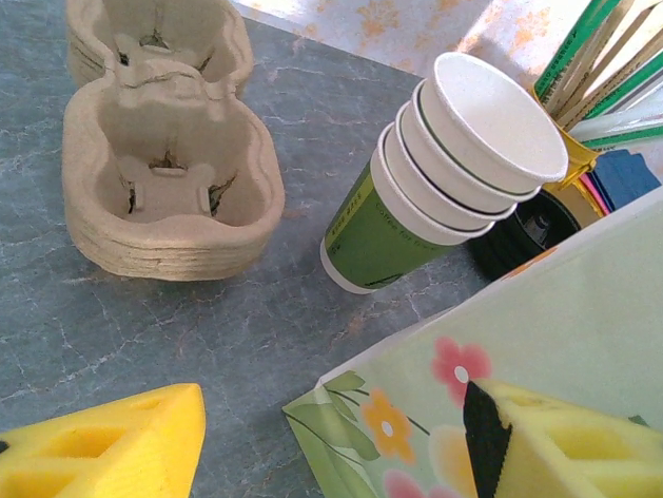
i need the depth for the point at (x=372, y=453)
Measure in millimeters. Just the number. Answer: 182
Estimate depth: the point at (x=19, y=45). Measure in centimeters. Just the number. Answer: 29.1
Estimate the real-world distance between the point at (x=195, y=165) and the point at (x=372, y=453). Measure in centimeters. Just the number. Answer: 19.1
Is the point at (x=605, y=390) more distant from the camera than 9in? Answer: no
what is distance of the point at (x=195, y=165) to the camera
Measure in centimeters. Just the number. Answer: 25.7
